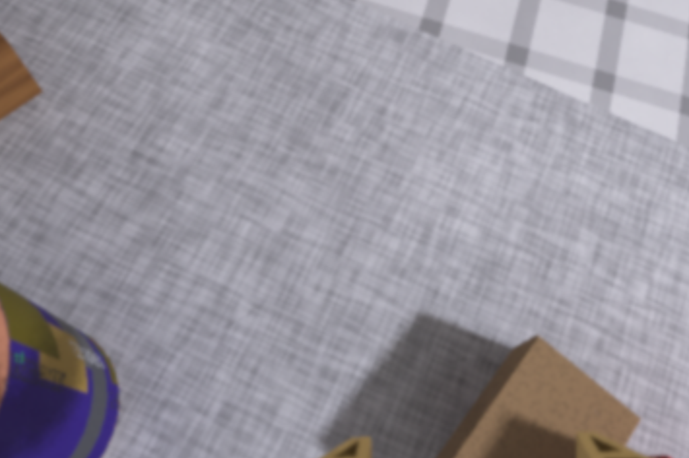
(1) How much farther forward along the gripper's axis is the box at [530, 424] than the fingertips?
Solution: The box at [530, 424]: 9.5cm.
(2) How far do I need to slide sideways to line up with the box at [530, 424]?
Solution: About 2.9cm to the right, I think.
